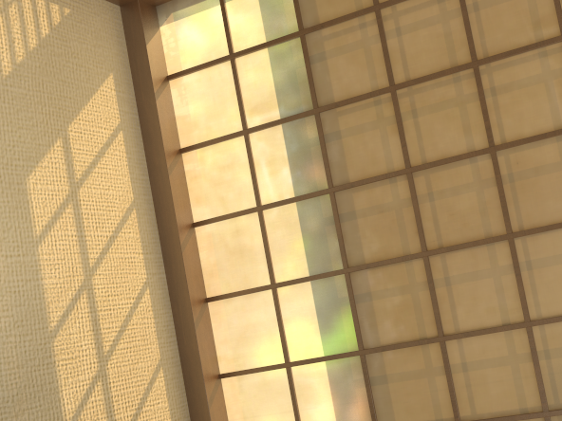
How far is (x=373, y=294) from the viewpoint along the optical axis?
2.49 meters

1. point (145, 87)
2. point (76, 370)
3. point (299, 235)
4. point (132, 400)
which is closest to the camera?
point (76, 370)

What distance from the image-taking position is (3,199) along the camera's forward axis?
2.21 meters

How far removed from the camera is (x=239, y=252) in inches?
107

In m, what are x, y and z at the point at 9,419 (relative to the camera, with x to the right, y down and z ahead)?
(-0.65, 0.50, 2.06)

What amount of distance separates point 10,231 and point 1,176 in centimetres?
14

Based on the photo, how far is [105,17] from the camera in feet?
9.10

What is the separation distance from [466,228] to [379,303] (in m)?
0.35

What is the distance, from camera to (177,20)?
2.86 m

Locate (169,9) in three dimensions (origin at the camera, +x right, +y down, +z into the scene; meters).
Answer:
(-0.37, -0.67, 2.87)

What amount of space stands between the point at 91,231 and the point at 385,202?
85 cm

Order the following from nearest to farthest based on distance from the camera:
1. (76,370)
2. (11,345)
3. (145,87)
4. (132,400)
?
(11,345), (76,370), (132,400), (145,87)

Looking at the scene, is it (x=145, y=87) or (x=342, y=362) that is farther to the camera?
(x=145, y=87)

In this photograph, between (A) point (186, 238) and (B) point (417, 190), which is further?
(A) point (186, 238)

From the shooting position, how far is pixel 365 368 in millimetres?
2486

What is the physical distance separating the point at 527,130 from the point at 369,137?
1.55 feet

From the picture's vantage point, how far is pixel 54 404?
2196 mm

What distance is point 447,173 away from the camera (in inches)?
94.3

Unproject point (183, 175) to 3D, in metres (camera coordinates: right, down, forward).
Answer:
(-0.32, -0.11, 2.81)

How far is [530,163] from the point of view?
2.28 metres

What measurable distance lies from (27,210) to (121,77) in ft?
2.20

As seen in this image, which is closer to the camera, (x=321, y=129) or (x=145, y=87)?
(x=321, y=129)

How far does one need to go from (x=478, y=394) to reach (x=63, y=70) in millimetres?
1519
